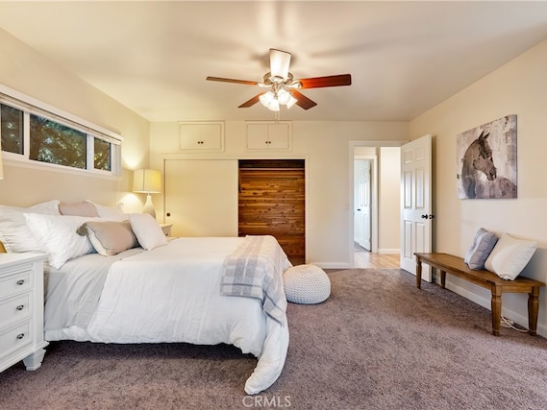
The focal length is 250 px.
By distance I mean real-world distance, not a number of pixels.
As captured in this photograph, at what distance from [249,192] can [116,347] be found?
11.3 feet

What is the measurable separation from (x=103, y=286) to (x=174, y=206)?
8.82 ft

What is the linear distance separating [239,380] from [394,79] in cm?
312

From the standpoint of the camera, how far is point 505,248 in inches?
89.0

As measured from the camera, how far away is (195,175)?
14.1 feet

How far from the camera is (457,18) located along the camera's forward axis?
72.4 inches

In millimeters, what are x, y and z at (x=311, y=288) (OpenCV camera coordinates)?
(409, 896, 2727)

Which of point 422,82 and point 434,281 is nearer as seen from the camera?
point 422,82

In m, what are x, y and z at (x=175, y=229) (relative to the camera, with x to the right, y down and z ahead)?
(-1.68, 0.41, 4.33)

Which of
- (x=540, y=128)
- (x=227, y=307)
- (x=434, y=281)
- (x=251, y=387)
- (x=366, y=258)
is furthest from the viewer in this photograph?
(x=366, y=258)

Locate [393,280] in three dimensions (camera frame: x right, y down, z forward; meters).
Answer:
(1.68, 1.07, 3.58)

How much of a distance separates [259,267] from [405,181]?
3319 millimetres

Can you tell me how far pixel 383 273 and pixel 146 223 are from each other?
3413mm

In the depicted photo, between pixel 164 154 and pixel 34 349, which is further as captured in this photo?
pixel 164 154

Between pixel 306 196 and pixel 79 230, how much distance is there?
309 centimetres

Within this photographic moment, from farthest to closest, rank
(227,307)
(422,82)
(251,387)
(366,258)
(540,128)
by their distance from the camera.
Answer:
(366,258)
(422,82)
(540,128)
(227,307)
(251,387)

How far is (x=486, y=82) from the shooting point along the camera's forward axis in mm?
2699

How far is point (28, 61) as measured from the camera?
2133mm

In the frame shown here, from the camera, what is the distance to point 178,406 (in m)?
1.35

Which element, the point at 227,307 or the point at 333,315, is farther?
the point at 333,315

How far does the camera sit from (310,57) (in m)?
2.32

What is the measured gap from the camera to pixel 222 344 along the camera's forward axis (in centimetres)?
196

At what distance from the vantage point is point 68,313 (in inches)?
68.7
